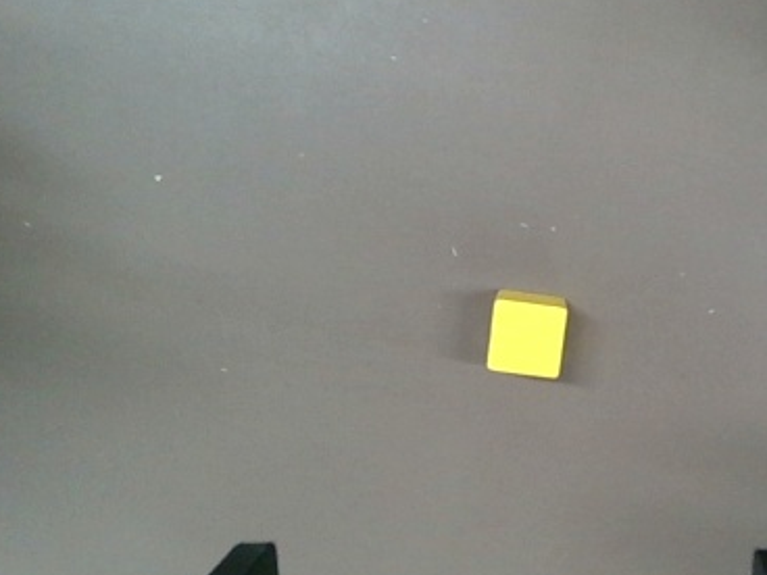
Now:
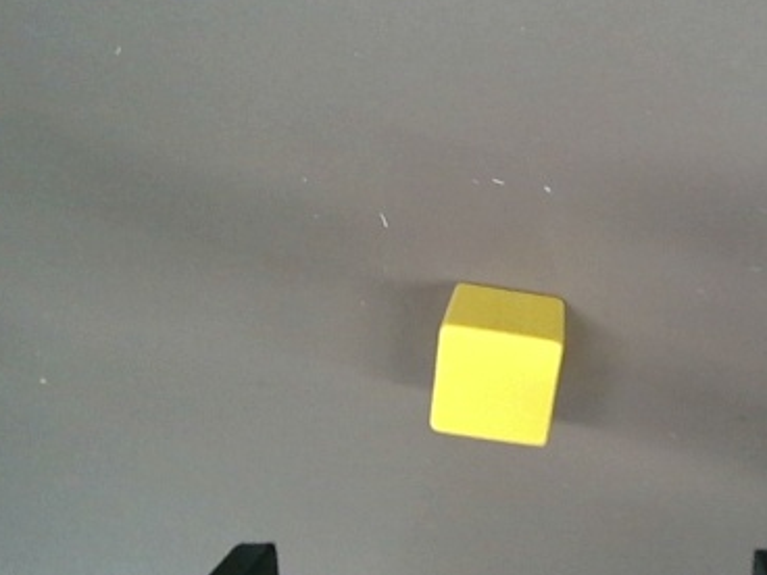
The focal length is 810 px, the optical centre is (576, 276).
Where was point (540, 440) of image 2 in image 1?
[555, 375]
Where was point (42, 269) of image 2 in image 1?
[237, 291]
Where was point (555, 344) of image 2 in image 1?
[563, 312]
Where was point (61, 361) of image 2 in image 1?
[239, 354]
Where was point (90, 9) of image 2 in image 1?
[290, 131]
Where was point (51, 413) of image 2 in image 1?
[226, 392]
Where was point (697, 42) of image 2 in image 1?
[638, 140]
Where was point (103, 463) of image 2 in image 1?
[256, 429]
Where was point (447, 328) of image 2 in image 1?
[497, 302]
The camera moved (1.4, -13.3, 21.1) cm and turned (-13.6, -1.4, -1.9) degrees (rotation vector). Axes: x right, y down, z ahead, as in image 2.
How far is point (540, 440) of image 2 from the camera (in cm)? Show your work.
Match in image 1: (555, 375)
Lens distortion: small
Without the rotation = (555, 375) rotated by (13.6, 1.4, 1.9) degrees = (575, 181)
Disparity in y = 181 - 440 = -259 px
Pixels from centre = 181 - 276 = -95 px
Depth = (focal length * move down - pixels from centre * move ahead) / disparity = (810 * (-13.3) - (-95) * 21.1) / (-259) = (-10773 - (-2004.5)) / (-259) = -8768.5 / (-259) = 33.9 cm
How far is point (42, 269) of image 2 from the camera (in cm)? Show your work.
Match in image 1: (237, 291)
Lens distortion: small
Without the rotation = (237, 291) rotated by (13.6, 1.4, 1.9) degrees = (255, 85)
Disparity in x = 255 - 42 = 213 px
Pixels from centre = 255 - 576 = -321 px
Depth = (focal length * move right - pixels from centre * move ahead) / disparity = (810 * 1.4 - (-321) * 21.1) / 213 = (1134 - (-6773.1)) / 213 = 7907.1 / 213 = 37.1 cm
